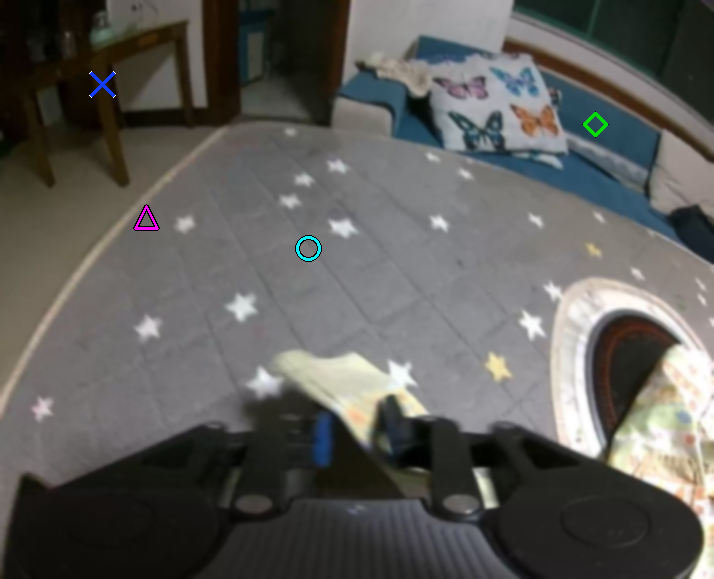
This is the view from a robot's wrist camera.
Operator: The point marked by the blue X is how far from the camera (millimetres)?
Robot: 1122 millimeters
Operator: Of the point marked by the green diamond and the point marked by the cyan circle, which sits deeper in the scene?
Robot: the point marked by the green diamond
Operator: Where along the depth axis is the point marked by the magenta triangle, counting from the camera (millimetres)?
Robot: 330 millimeters
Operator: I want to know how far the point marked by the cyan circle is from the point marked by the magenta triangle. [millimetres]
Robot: 189 millimeters
